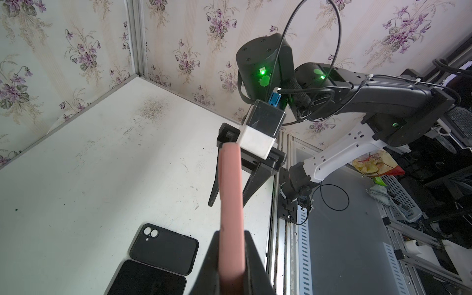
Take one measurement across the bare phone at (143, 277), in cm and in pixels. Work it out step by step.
Real size ≈ 14.4 cm
Edges: (115, 277), (184, 277)
Size in the image = 184 − 115 = 69 px
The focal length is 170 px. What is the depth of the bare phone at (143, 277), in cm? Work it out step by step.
Distance from the camera = focal length × real size / size in the image = 170 × 14.4 / 69 = 35.5 cm
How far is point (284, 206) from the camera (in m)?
0.58
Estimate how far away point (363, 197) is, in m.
0.75
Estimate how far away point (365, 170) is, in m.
0.81
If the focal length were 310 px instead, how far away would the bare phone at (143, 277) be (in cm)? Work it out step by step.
Distance from the camera = focal length × real size / size in the image = 310 × 14.4 / 69 = 64.7 cm
